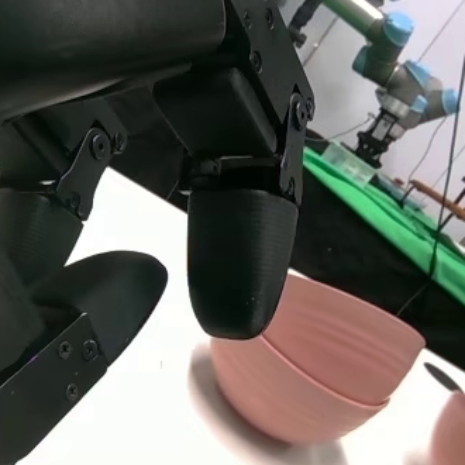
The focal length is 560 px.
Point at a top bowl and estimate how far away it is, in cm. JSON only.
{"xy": [358, 350], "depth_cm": 30.0}
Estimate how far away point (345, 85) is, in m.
2.12
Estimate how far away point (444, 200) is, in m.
1.24
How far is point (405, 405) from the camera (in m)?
0.52
